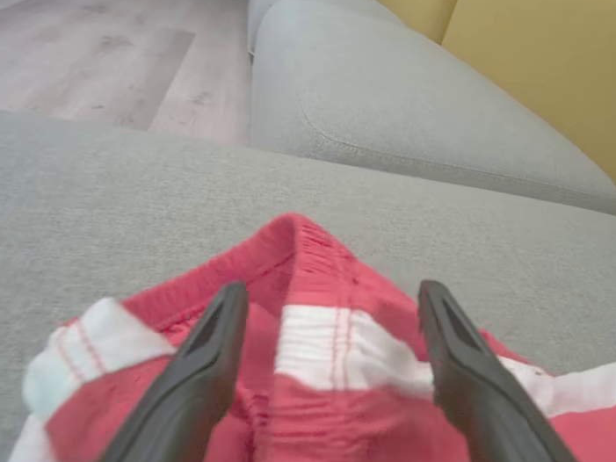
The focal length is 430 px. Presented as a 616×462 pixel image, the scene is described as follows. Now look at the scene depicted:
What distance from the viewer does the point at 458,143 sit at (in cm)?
60.0

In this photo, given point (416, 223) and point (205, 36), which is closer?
point (416, 223)

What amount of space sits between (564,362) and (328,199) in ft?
0.587

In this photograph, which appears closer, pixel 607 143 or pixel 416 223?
pixel 416 223

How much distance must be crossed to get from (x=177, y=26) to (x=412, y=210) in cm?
216.4

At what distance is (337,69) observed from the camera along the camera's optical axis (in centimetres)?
73.1

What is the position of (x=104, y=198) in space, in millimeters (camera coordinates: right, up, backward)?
(-116, 18, -253)

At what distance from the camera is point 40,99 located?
1.191 meters

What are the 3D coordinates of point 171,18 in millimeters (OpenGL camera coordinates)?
(-680, 1070, -2255)

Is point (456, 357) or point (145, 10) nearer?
point (456, 357)

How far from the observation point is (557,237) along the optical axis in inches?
13.49

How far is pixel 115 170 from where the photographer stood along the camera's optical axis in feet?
0.935

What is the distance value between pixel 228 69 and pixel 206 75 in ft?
0.526

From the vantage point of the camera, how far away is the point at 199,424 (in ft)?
0.240

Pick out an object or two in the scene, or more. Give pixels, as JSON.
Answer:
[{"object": "waistband", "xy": [295, 247]}]

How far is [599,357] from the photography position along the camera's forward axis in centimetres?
22.4

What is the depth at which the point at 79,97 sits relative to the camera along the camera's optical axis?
125.4 centimetres
